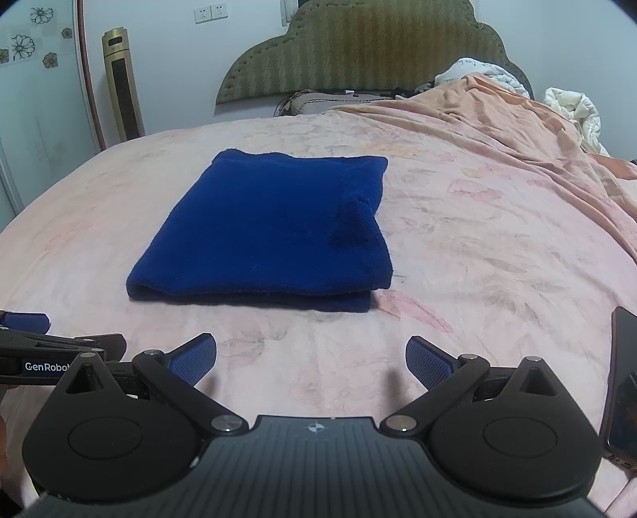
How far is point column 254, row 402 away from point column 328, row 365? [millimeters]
51mm
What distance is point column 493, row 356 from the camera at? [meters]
0.17m
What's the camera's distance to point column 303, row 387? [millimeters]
165mm
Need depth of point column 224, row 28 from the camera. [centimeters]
109cm
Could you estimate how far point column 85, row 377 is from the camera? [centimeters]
7cm
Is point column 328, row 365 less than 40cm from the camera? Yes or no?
yes
